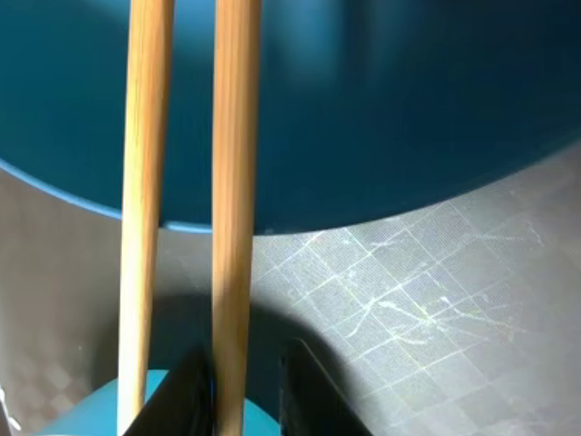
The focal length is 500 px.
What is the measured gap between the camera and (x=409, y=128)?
0.301 ft

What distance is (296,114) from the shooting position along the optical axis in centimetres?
10.9

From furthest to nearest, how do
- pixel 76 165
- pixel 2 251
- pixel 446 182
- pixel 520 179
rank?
pixel 2 251 → pixel 520 179 → pixel 76 165 → pixel 446 182

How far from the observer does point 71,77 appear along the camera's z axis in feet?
0.381

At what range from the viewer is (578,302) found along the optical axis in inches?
5.18

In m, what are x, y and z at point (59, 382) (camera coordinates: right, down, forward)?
(-0.099, 0.071, 0.207)

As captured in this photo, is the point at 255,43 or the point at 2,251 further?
the point at 2,251

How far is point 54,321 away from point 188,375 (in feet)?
0.444

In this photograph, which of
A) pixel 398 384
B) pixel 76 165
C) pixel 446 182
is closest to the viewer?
pixel 446 182

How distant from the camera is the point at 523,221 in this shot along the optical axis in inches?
5.02

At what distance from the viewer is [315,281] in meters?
0.150

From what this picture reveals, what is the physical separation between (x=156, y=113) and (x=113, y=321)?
12.0 centimetres

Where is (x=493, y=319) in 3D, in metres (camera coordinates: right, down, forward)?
(0.053, 0.027, 0.140)

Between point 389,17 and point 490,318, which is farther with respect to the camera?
point 490,318

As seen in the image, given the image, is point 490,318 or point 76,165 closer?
point 76,165

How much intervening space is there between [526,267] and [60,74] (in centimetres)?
12.5

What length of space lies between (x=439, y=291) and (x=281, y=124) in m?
0.067

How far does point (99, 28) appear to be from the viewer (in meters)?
0.123

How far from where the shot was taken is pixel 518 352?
0.464 feet

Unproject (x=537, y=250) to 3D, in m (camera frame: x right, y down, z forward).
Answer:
(0.060, 0.008, 0.129)

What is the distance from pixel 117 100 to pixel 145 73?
0.036 m

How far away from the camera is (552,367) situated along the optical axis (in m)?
0.140

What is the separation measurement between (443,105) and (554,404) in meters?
0.099
